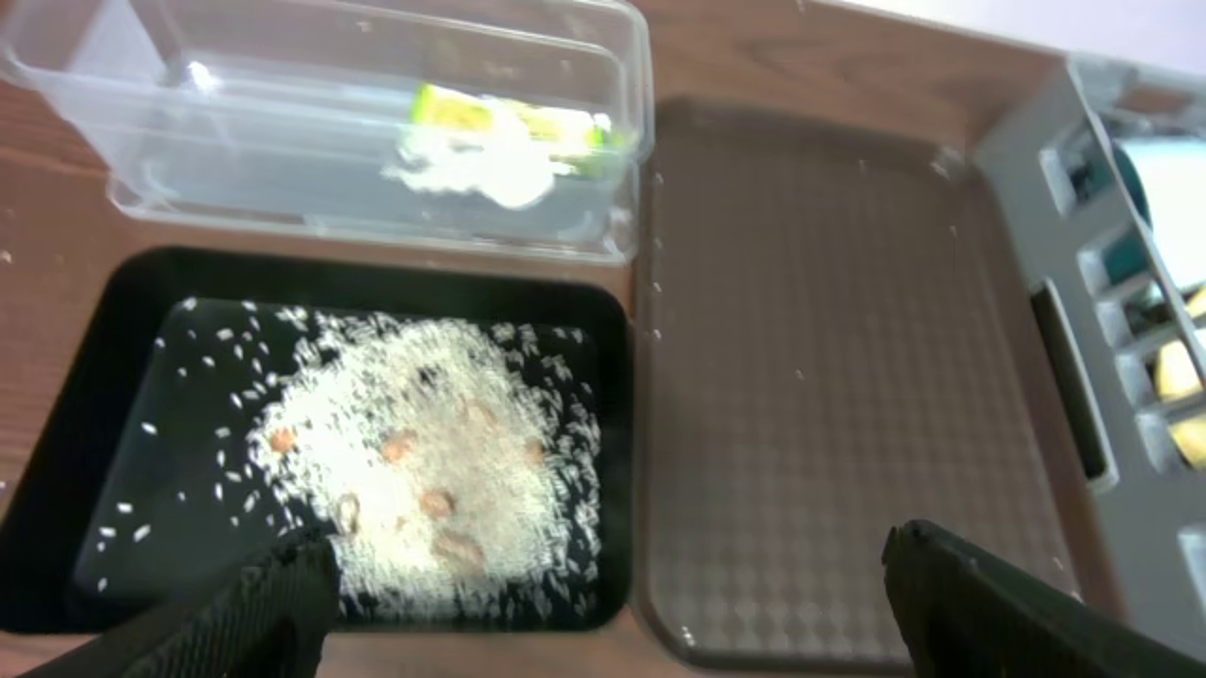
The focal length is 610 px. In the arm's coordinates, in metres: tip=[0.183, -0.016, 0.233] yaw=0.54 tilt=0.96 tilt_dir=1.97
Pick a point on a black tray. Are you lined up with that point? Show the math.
Black tray: at (51, 603)
Where the gripper would land if lowered vertically: (509, 627)
Gap right in the image ≈ -0.202 m
Gap up in the image ≈ 0.004 m
Image right, in the arm's axes = (cos(yaw), sin(yaw)) = (cos(0.54), sin(0.54)) = (0.858, 0.514)
Image up, in the arm's axes = (-sin(yaw), cos(yaw)) = (-0.514, 0.858)
Move = gap right * image right + gap up * image up = -0.202 * (0.858, 0.514) + 0.004 * (-0.514, 0.858) = (-0.175, -0.100) m
Target = tip + move = (0.183, -0.016) + (-0.175, -0.100) = (0.008, -0.116) m
Length of the move = sqrt((-0.175)^2 + (-0.100)^2) = 0.202 m
Lined up (within 0.02 m)? 0.202 >= 0.02, so no
